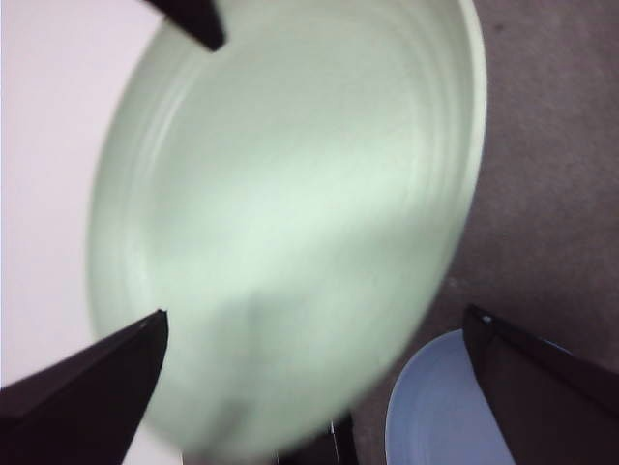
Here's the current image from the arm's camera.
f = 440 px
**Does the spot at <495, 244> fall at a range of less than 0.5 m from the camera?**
Yep

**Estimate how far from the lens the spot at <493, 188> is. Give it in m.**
0.322

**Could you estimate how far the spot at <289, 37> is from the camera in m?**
0.220

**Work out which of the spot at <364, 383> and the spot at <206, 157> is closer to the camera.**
spot at <364, 383>

